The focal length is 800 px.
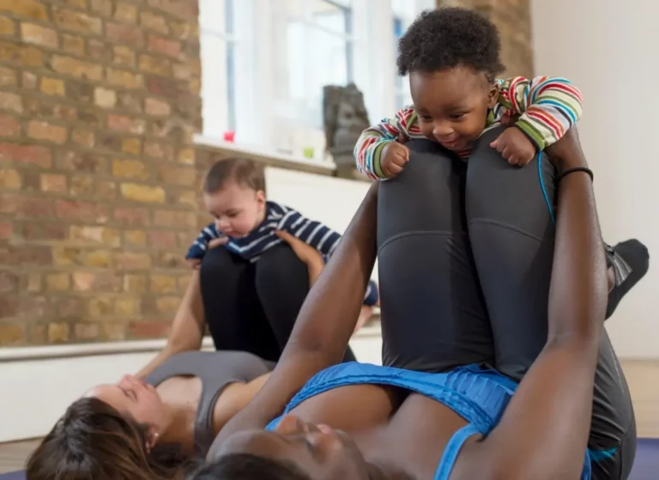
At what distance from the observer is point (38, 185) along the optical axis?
2.79 m

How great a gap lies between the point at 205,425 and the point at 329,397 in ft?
2.41

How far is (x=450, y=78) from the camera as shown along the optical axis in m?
1.30

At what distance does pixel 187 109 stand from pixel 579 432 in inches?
106

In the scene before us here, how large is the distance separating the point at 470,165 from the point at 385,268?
20 centimetres

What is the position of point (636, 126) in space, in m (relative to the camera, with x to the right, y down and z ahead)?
(2.06, -0.76, 5.39)

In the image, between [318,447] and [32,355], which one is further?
[32,355]

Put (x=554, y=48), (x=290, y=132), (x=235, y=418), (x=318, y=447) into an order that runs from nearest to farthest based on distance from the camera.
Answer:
(x=318, y=447)
(x=235, y=418)
(x=290, y=132)
(x=554, y=48)

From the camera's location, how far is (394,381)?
1.06 meters

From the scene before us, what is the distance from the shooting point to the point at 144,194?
3.14 m

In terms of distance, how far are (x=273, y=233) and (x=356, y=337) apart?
1827mm

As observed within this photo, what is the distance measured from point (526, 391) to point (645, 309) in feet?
15.4

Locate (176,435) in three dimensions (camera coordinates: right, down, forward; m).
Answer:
(-0.32, 0.41, 1.70)

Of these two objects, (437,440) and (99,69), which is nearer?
(437,440)

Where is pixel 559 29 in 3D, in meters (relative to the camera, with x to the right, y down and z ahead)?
(1.66, -1.52, 5.80)

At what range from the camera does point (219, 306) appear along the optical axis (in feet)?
7.25

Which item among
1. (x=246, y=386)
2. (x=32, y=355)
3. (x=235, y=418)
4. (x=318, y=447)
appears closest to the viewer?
(x=318, y=447)

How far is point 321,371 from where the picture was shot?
114cm

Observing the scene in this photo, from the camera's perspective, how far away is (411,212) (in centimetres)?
122

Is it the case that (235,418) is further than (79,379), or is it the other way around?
(79,379)

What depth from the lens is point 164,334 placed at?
126 inches

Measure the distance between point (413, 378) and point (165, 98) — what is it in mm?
2430

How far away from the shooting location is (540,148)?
1.20 metres
